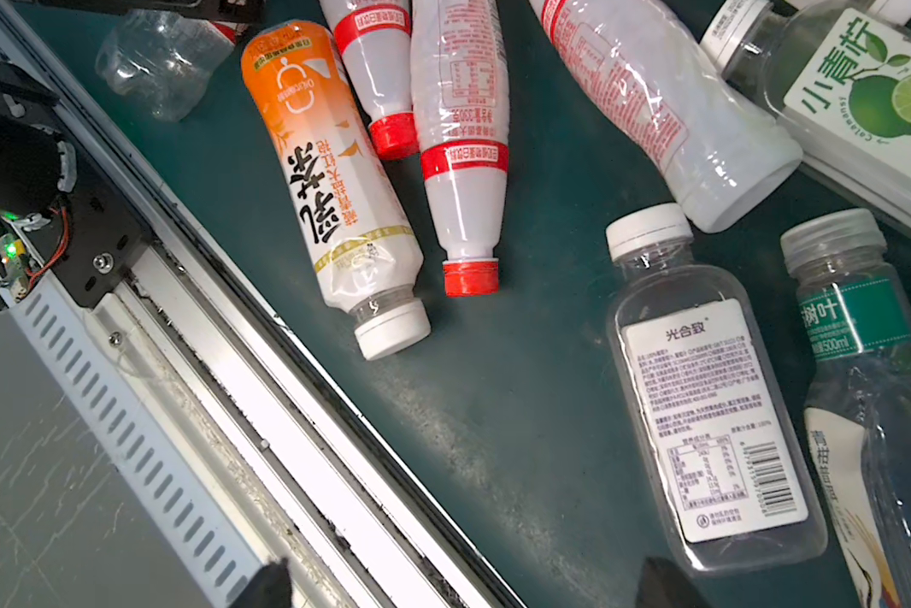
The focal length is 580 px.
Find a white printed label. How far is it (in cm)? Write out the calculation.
Position in the image: (692, 355)
Edges: (650, 443), (774, 405)
Span in pixels = √((774 − 650)² + (443 − 405)²) = 130 px
Real span ≈ 5.5 cm
Depth = focal length × real span / span in pixels = 580 × 5.5 / 130 = 24.5 cm
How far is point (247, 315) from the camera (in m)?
0.379
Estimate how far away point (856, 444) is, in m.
0.241
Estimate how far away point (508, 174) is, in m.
0.344
